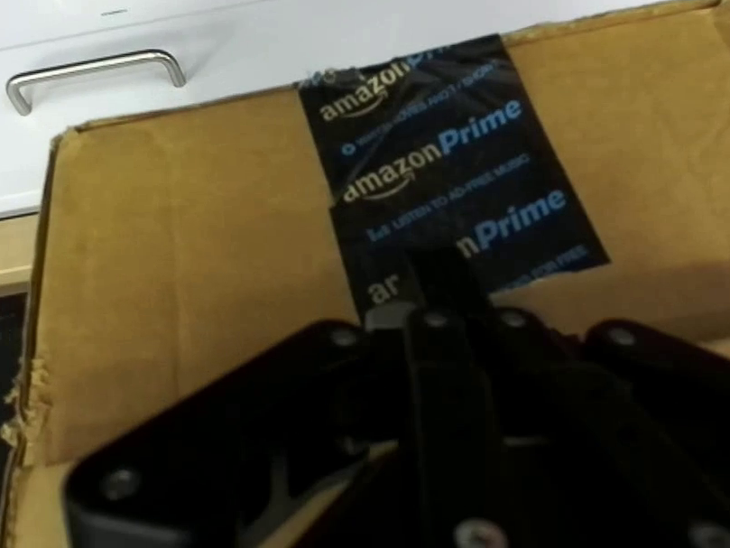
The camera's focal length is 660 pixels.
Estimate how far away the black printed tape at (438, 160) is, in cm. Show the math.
Actual size: about 6.1 cm
Edges: (334, 203), (551, 147)
Apparent size = sqrt((551 - 334)^2 + (203 - 147)^2) = 224 px
Depth = focal length * actual size / apparent size = 660 * 6.1 / 224 = 18.0 cm
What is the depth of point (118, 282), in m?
0.174
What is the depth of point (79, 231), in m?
0.184
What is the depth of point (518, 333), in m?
0.123
